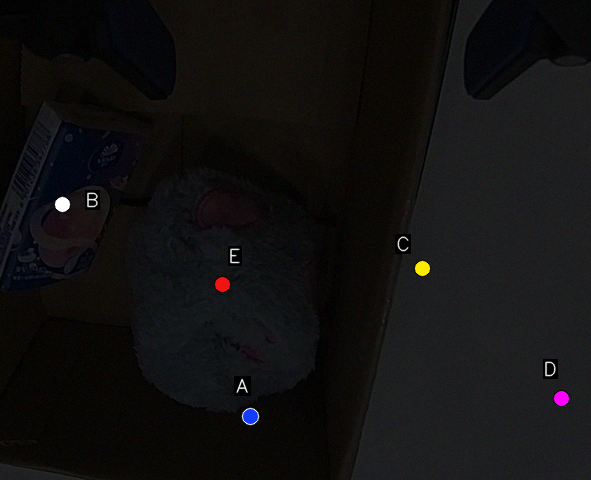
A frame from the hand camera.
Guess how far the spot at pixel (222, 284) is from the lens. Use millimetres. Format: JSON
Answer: {"value_mm": 199}
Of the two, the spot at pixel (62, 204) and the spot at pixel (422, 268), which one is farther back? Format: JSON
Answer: {"value": "spot at pixel (422, 268)"}
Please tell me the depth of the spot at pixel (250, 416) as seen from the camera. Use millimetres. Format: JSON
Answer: {"value_mm": 244}
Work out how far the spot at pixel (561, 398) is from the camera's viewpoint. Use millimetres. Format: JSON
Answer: {"value_mm": 352}
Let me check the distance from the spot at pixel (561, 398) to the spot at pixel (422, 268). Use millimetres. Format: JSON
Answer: {"value_mm": 157}
